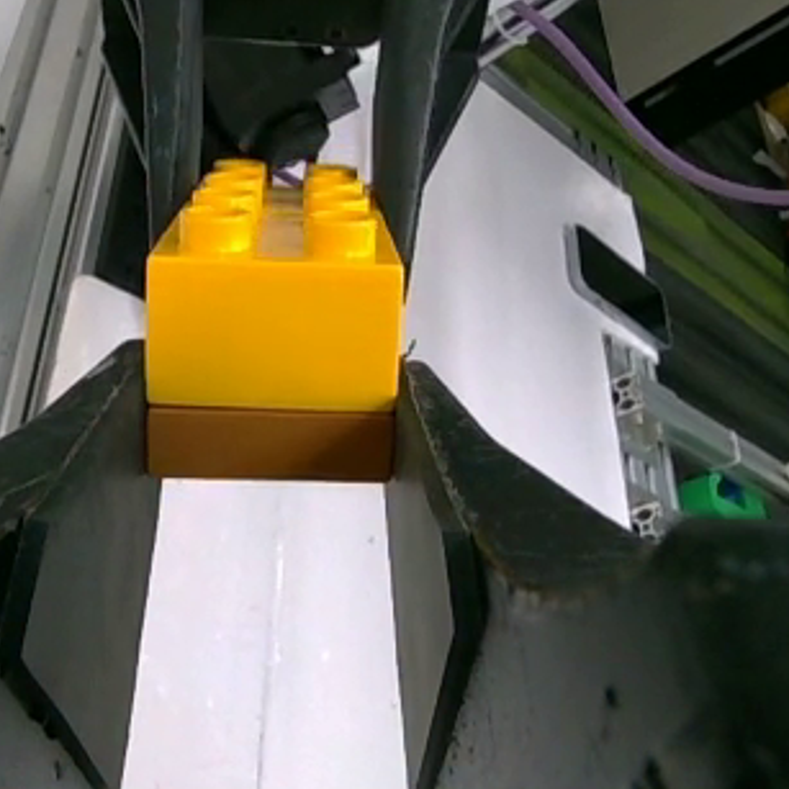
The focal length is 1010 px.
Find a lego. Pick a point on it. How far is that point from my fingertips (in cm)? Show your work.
Where the fingertips would meet: pixel (272, 374), depth ≈ 14.9 cm
Lego: pixel (276, 283), depth ≈ 13.1 cm
Forward = object depth - fingertip depth = 13.1 - 14.9 = -1.8 cm
Right of the fingertips ≈ 0.1 cm
Down from the fingertips ≈ -1.4 cm
Distance = √(forward² + right² + down²) = √((-1.8)² + 0.1² + (-1.4)²) = 2.3 cm
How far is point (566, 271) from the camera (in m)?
0.908
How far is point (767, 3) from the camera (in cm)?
338.9
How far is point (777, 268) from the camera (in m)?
4.067
